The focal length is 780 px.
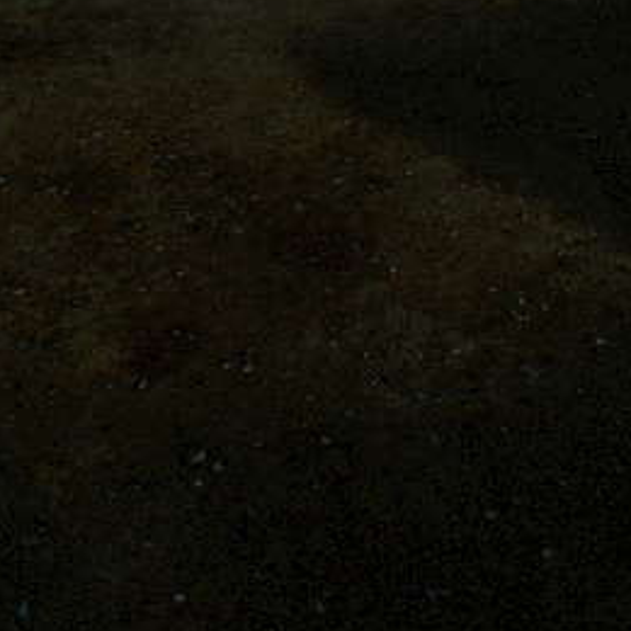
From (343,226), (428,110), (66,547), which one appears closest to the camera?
(66,547)

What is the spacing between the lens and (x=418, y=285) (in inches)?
203

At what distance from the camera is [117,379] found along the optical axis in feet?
14.3

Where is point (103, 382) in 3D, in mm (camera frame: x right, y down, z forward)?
(-1204, 375, 4342)

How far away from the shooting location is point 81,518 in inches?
144

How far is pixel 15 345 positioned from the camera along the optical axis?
177 inches

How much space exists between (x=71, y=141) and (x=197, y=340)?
8.30 ft

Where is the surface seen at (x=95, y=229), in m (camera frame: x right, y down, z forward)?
(-1.54, -0.60, 5.36)

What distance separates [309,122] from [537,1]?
14.3ft

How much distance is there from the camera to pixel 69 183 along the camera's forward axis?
5.80m

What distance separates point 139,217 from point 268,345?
1.54m

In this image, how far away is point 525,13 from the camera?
8.98 metres

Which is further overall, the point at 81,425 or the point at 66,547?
the point at 81,425

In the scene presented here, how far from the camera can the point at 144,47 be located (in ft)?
24.5

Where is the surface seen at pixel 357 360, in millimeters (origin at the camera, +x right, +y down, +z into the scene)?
(246, 265, 4624)

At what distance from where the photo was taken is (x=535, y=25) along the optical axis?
8.75 meters

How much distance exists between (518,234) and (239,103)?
2731 millimetres

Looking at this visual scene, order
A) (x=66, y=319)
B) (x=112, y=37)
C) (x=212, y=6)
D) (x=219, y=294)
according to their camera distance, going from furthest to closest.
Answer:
(x=212, y=6) → (x=112, y=37) → (x=219, y=294) → (x=66, y=319)

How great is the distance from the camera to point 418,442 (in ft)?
13.8

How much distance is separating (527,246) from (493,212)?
0.42 metres

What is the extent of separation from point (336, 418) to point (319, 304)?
3.11ft

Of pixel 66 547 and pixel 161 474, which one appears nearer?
pixel 66 547
